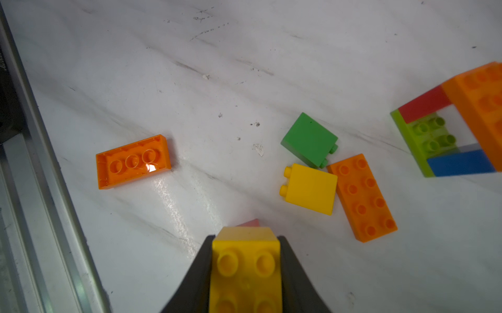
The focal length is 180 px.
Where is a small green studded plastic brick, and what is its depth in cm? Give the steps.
Position in the image: (309, 140)
Endpoints: (290, 128), (327, 154)
Apparent size = √((327 - 290)² + (154 - 128)²) = 45 px
True size ≈ 3.8 cm
Distance = focal length × true size / apparent size = 180 × 3.8 / 45 = 15.2 cm
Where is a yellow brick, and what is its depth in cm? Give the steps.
Position in the image: (244, 289)
Endpoints: (211, 269), (280, 269)
Apparent size = 280 - 211 = 69 px
True size ≈ 2.9 cm
Distance = focal length × true size / apparent size = 180 × 2.9 / 69 = 7.6 cm
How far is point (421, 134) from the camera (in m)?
0.16
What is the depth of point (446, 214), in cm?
15.3
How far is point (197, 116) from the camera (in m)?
0.18
